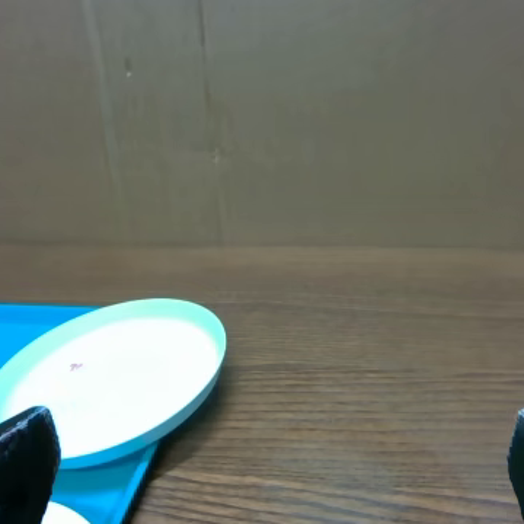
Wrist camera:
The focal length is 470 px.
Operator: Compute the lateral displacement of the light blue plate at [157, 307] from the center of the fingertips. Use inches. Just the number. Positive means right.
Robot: -4.6
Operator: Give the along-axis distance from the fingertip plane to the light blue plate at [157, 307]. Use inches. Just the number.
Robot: 12.1
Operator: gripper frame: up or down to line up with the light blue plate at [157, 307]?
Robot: down
